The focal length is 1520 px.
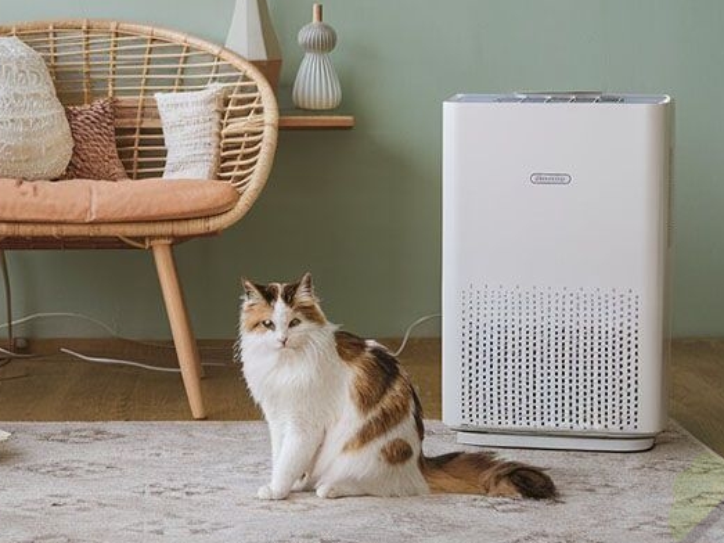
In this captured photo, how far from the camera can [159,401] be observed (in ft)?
10.6

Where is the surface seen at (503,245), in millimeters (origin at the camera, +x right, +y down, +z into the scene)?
(256, -46, 2743)

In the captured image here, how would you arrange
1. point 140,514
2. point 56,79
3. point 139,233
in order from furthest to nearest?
point 56,79 > point 139,233 > point 140,514

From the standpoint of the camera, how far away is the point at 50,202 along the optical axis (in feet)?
9.90

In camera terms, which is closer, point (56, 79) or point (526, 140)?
point (526, 140)

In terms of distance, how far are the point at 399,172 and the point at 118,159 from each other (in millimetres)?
755

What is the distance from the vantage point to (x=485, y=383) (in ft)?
9.10

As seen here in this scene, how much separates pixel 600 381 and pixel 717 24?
151 centimetres

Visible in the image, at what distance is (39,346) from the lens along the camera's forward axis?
3.84m

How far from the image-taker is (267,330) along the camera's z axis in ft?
7.92

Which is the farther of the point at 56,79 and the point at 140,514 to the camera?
the point at 56,79

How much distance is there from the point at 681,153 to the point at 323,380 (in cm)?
185

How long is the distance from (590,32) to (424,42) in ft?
1.41

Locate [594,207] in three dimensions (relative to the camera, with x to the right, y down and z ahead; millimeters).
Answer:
(417, -115, 2707)

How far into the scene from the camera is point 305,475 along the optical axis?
2.45 metres

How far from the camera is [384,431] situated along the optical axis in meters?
2.37

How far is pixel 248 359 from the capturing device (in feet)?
8.03

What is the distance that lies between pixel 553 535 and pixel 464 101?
888mm

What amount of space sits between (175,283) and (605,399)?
913 mm

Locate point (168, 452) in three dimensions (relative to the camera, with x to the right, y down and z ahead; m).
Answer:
(-0.35, 0.32, 2.74)

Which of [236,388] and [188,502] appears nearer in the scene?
[188,502]

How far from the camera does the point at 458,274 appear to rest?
9.09ft

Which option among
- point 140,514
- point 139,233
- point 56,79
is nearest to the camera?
point 140,514
